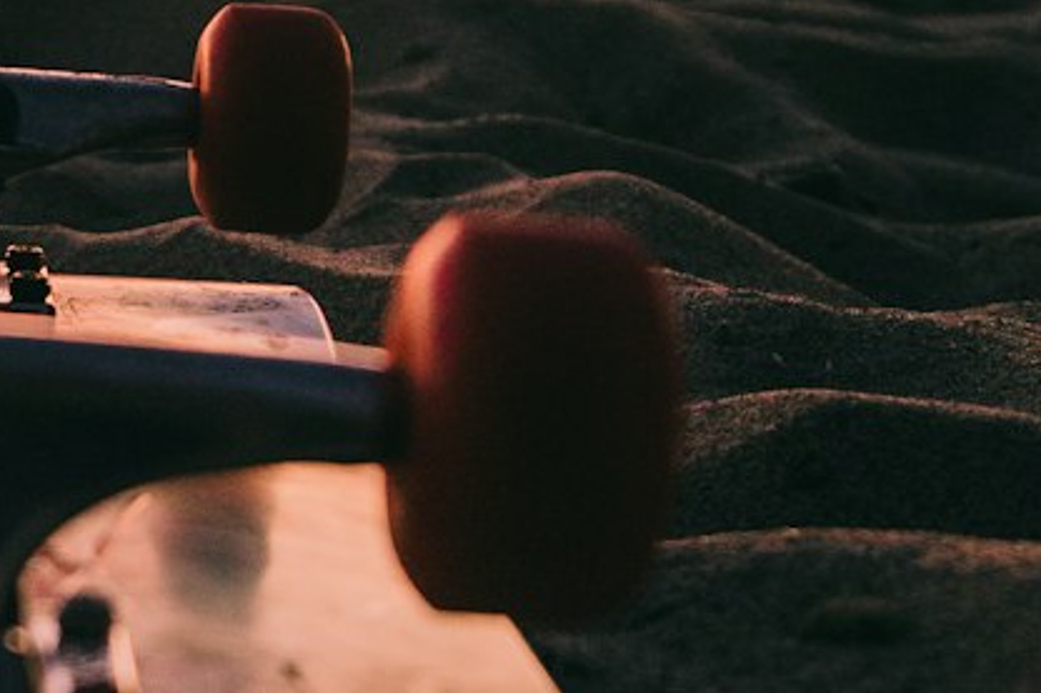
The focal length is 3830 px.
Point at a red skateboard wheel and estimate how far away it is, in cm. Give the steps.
Position in the image: (531, 416)
Edges: (531, 218), (531, 619)
Span in the image = 619 - 218 = 401 px
True span: about 5.7 cm
Depth = focal length * true span / span in the image = 3830 * 5.7 / 401 = 54.4 cm
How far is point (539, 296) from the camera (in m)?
0.539
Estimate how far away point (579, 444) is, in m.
0.540
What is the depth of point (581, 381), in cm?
53.8
